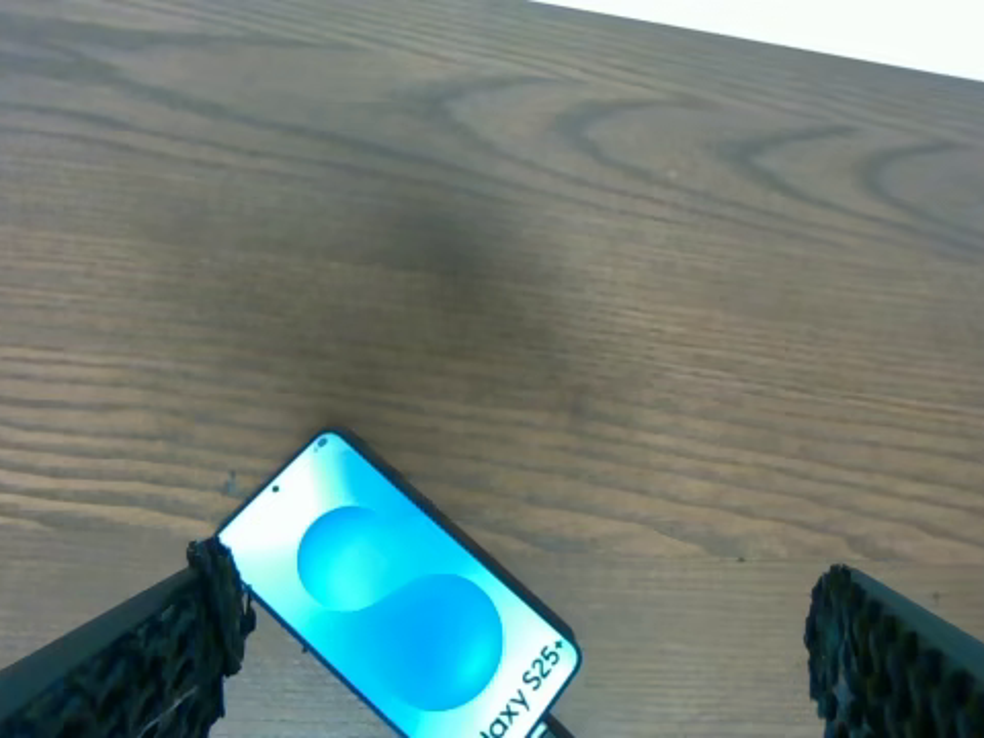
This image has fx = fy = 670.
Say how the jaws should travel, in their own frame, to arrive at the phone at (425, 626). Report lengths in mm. 44 mm left, 153 mm down, 137 mm forward.
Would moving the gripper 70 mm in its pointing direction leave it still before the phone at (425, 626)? Yes.
